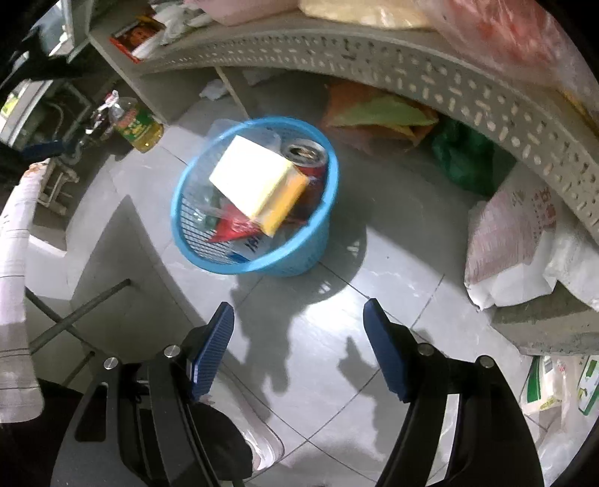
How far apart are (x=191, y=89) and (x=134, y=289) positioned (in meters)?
0.866

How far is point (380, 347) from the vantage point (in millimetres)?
87

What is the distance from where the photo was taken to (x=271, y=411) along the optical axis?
37.5 centimetres

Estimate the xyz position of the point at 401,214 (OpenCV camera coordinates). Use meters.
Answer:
(0.213, -0.067, 0.429)

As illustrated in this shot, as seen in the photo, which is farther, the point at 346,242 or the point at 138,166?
the point at 138,166

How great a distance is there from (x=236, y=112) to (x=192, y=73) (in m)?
0.380

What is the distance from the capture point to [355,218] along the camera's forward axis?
1.490ft

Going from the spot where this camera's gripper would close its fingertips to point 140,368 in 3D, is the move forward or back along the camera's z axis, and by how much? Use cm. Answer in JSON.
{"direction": "back", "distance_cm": 6.4}

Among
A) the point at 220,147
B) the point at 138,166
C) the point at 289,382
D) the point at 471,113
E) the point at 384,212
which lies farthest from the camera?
the point at 138,166

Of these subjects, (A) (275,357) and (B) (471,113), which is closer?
(B) (471,113)

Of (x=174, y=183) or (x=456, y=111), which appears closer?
(x=456, y=111)

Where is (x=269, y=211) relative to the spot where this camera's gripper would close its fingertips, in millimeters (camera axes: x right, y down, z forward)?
(-27, -72, 90)

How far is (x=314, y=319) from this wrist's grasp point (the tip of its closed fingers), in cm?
30.3

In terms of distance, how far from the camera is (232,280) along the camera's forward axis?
0.487 meters

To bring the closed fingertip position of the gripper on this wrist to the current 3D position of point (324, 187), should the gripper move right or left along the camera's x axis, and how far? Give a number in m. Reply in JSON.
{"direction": "right", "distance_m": 0.030}

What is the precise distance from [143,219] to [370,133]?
0.723m

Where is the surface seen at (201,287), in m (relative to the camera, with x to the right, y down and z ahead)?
(-0.223, 0.094, 0.504)

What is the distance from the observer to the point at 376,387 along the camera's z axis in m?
0.342

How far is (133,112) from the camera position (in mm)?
646

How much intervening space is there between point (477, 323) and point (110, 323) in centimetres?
101.8

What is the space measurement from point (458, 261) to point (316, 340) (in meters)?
0.315

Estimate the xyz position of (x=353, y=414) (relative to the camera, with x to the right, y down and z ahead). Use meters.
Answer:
(0.104, 0.306, 0.334)

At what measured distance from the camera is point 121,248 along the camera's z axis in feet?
2.141

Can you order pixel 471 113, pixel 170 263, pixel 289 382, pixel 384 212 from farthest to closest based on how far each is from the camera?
1. pixel 170 263
2. pixel 384 212
3. pixel 289 382
4. pixel 471 113

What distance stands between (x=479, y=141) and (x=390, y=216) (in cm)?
25.3

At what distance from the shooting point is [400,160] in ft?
1.523

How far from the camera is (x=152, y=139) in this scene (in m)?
0.787
